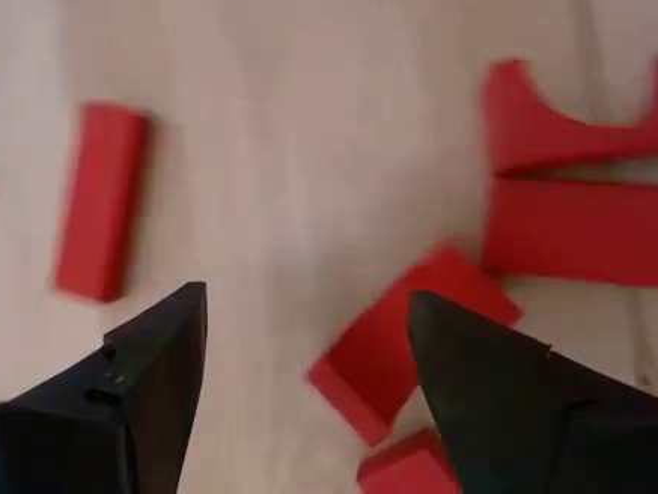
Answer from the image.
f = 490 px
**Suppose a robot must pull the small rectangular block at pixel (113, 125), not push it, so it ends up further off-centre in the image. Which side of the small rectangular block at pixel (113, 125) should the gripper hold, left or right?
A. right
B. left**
B.

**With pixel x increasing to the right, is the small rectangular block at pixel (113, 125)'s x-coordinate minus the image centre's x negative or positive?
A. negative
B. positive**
A.

